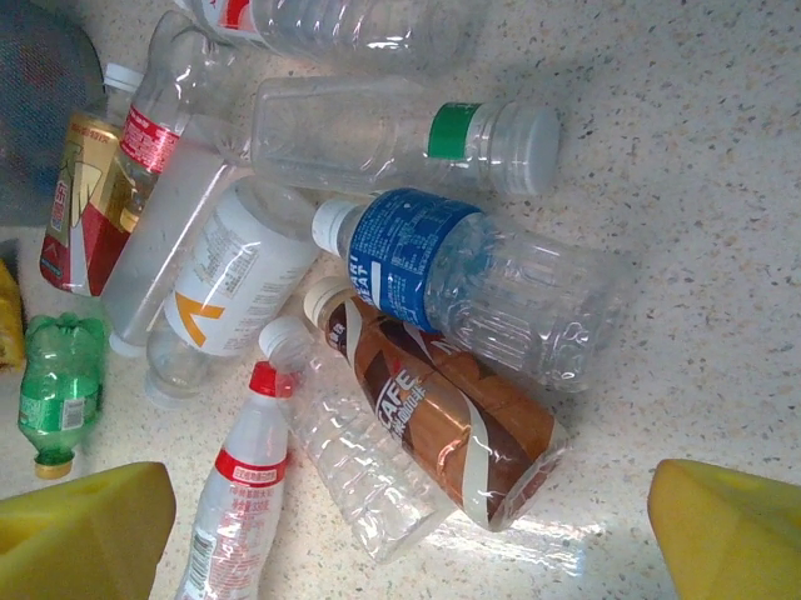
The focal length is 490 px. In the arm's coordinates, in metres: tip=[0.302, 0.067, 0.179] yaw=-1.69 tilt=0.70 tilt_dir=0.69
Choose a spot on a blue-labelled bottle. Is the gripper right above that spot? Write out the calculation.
Blue-labelled bottle: pixel (527, 300)
Spot straight below the gripper: (566, 390)
Error right in the image ~ -0.011 m
Error up in the image ~ 0.036 m
Image right, in the arm's axes = (cos(yaw), sin(yaw)) = (cos(-1.69), sin(-1.69)) = (-0.119, -0.993)
Image up, in the arm's axes = (-sin(yaw), cos(yaw)) = (0.993, -0.119)
Move = error right * image right + error up * image up = -0.011 * (-0.119, -0.993) + 0.036 * (0.993, -0.119) = (0.037, 0.007) m
Goal = tip + move = (0.302, 0.067) + (0.037, 0.007) = (0.339, 0.074) m
Length of the move = sqrt(0.037**2 + 0.007**2) = 0.038 m
Lined up (within 0.02 m)? 0.038 >= 0.02, so no
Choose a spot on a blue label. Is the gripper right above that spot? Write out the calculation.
Blue label: pixel (398, 234)
Spot straight below the gripper: (566, 390)
Error right in the image ~ -0.069 m
Error up in the image ~ 0.066 m
Image right, in the arm's axes = (cos(yaw), sin(yaw)) = (cos(-1.69), sin(-1.69)) = (-0.119, -0.993)
Image up, in the arm's axes = (-sin(yaw), cos(yaw)) = (0.993, -0.119)
Move = error right * image right + error up * image up = -0.069 * (-0.119, -0.993) + 0.066 * (0.993, -0.119) = (0.074, 0.061) m
Goal = tip + move = (0.302, 0.067) + (0.074, 0.061) = (0.376, 0.128) m
Length of the move = sqrt(0.074**2 + 0.061**2) = 0.096 m
Lined up (within 0.02 m)? 0.096 >= 0.02, so no
